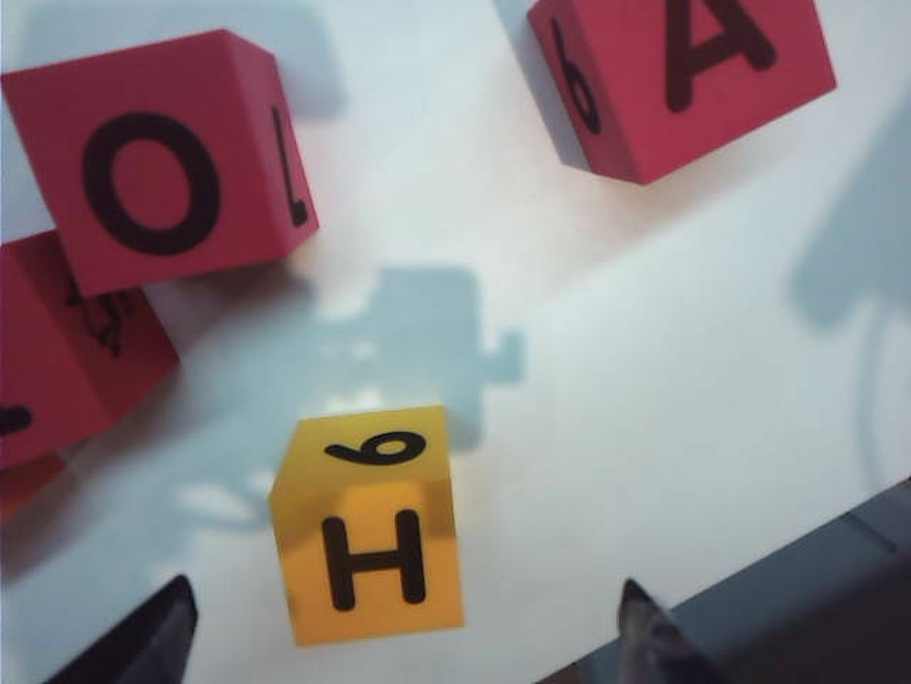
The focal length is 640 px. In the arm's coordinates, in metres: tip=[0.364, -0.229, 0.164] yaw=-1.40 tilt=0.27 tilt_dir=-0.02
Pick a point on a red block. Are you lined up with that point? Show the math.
Red block: pixel (160, 143)
Where the gripper would land: (421, 365)
Error right in the image ~ -0.057 m
Error up in the image ~ 0.067 m
Image right, in the arm's axes = (cos(yaw), sin(yaw)) = (cos(-1.40), sin(-1.40)) = (0.170, -0.985)
Image up, in the arm's axes = (-sin(yaw), cos(yaw)) = (0.985, 0.170)
Move = error right * image right + error up * image up = -0.057 * (0.170, -0.985) + 0.067 * (0.985, 0.170) = (0.056, 0.068) m
Target = tip + move = (0.364, -0.229) + (0.056, 0.068) = (0.420, -0.161) m
Distance to move = sqrt(0.056**2 + 0.068**2) = 0.088 m
Lined up (within 0.02 m)? 0.088 >= 0.02, so no
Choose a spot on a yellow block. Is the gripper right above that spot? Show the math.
Yellow block: pixel (362, 490)
Where the gripper would land: (421, 365)
Error right in the image ~ -0.015 m
Error up in the image ~ -0.022 m
Image right, in the arm's axes = (cos(yaw), sin(yaw)) = (cos(-1.40), sin(-1.40)) = (0.170, -0.985)
Image up, in the arm's axes = (-sin(yaw), cos(yaw)) = (0.985, 0.170)
Move = error right * image right + error up * image up = -0.015 * (0.170, -0.985) + (-0.022) * (0.985, 0.170) = (-0.024, 0.011) m
Target = tip + move = (0.364, -0.229) + (-0.024, 0.011) = (0.340, -0.218) m
Distance to move = sqrt((-0.024)**2 + 0.011**2) = 0.026 m
Lined up (within 0.02 m)? 0.026 >= 0.02, so no
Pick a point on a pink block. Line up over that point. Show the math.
Pink block: pixel (80, 359)
Where the gripper would land: (421, 365)
Error right in the image ~ -0.083 m
Error up in the image ~ 0.015 m
Image right, in the arm's axes = (cos(yaw), sin(yaw)) = (cos(-1.40), sin(-1.40)) = (0.170, -0.985)
Image up, in the arm's axes = (-sin(yaw), cos(yaw)) = (0.985, 0.170)
Move = error right * image right + error up * image up = -0.083 * (0.170, -0.985) + 0.015 * (0.985, 0.170) = (0.001, 0.084) m
Target = tip + move = (0.364, -0.229) + (0.001, 0.084) = (0.365, -0.145) m
Distance to move = sqrt(0.001**2 + 0.084**2) = 0.084 m
Lined up before moving (within 0.02 m)? 0.084 >= 0.02, so no
